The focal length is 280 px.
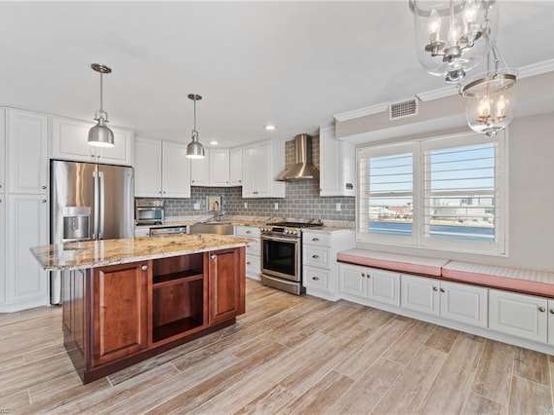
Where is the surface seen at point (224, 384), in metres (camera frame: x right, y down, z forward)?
(-0.36, 1.25, 1.98)

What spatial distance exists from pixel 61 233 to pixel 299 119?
11.1 feet

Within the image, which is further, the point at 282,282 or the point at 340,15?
the point at 282,282

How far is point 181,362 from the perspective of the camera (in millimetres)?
2244

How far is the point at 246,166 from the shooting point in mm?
5306

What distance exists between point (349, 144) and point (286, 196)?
5.17 ft

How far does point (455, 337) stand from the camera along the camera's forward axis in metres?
2.59

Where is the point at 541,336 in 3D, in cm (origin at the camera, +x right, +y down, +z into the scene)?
(222, 108, 225)

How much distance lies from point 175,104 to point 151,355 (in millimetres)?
2581

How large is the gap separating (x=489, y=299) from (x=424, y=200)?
129cm

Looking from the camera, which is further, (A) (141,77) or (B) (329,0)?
(A) (141,77)

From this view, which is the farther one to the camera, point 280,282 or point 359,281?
point 280,282

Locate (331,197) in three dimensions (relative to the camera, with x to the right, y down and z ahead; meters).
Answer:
(0.86, -0.16, 4.35)

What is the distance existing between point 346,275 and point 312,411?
2012 millimetres

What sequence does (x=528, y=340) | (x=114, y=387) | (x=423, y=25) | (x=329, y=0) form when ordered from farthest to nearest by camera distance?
(x=528, y=340), (x=114, y=387), (x=329, y=0), (x=423, y=25)

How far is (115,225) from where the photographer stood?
399 cm

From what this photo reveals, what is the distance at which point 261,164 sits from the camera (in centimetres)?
503

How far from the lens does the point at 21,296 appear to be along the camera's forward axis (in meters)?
3.44

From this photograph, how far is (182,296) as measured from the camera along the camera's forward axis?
8.92 feet

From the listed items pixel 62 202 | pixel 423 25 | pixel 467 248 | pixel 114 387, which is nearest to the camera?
pixel 423 25

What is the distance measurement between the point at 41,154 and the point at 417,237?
4809mm

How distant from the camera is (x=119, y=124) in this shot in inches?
158

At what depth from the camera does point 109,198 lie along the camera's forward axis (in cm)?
395
